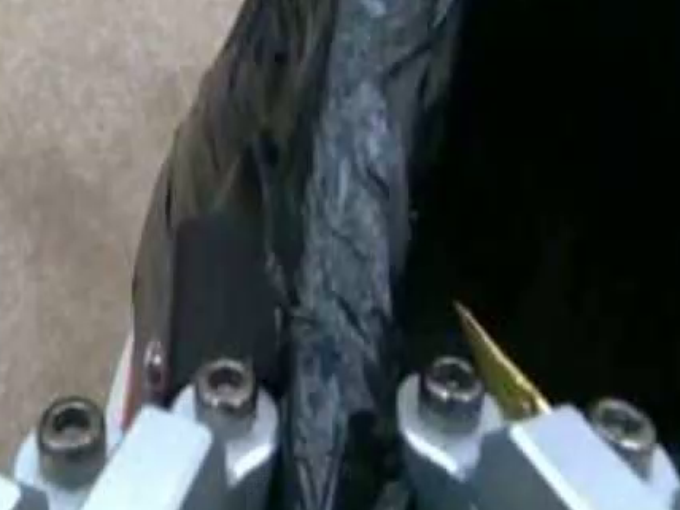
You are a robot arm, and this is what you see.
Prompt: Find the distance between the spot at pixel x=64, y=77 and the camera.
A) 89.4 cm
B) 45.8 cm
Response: B

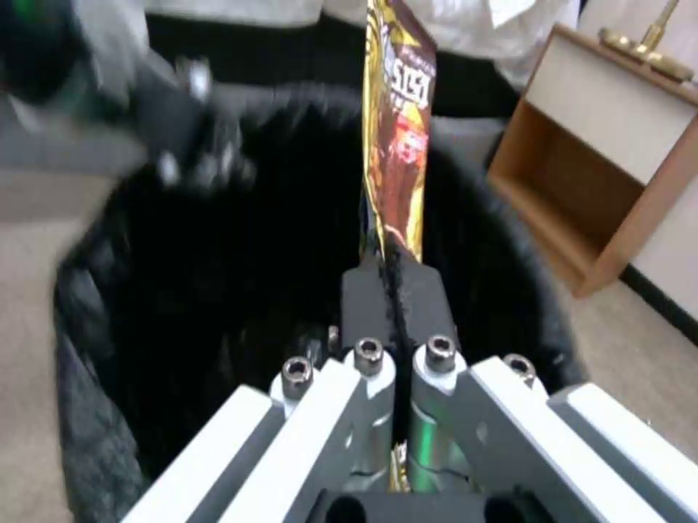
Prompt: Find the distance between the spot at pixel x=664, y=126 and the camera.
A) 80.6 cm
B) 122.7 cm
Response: A

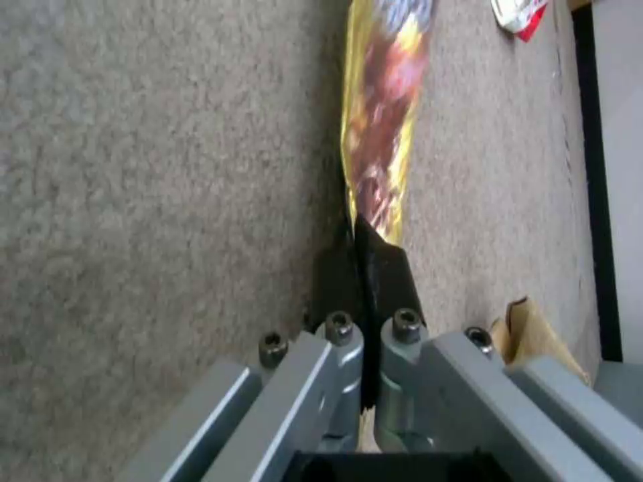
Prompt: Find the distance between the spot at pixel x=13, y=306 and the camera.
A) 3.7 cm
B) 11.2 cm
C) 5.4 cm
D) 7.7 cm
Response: D

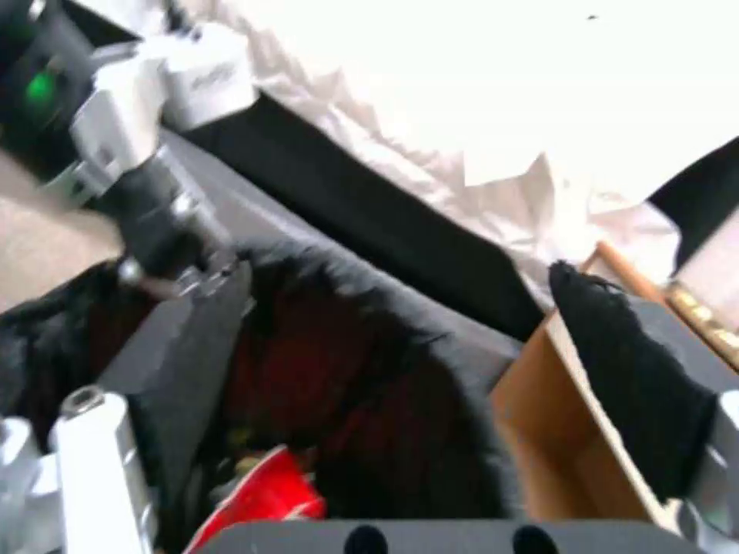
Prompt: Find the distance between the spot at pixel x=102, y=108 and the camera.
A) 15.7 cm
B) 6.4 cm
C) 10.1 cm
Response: A

